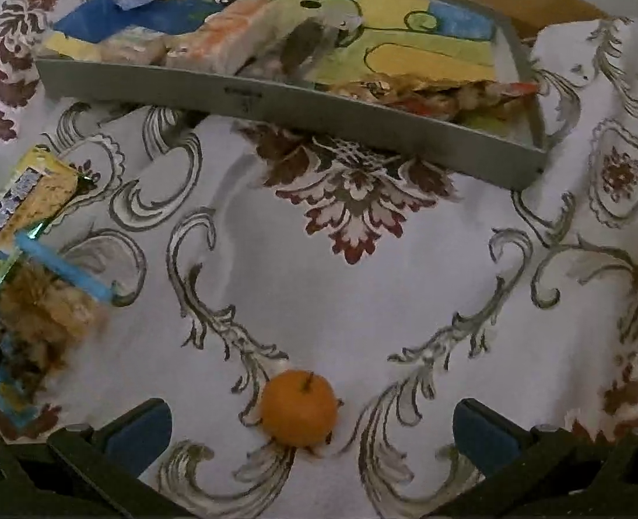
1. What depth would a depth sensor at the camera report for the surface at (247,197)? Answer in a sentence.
The distance between the lens and the surface at (247,197) is 245 millimetres.
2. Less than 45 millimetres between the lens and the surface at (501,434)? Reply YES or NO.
NO.
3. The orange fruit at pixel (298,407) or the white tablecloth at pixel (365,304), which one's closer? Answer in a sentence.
Of the white tablecloth at pixel (365,304) and the orange fruit at pixel (298,407), the lower depth value goes to the orange fruit.
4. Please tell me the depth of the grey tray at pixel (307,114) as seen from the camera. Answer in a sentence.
Relative to the camera, the grey tray at pixel (307,114) sits at a depth of 250 millimetres.
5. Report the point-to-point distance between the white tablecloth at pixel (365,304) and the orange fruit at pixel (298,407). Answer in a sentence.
The segment joining the white tablecloth at pixel (365,304) and the orange fruit at pixel (298,407) has a length of 69 millimetres.
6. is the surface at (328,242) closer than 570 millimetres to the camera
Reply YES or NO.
YES.
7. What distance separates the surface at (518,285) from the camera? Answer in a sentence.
In this image, the depth of the surface at (518,285) is roughly 239 millimetres.
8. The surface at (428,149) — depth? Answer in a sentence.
The surface at (428,149) sits 249 millimetres from the camera.
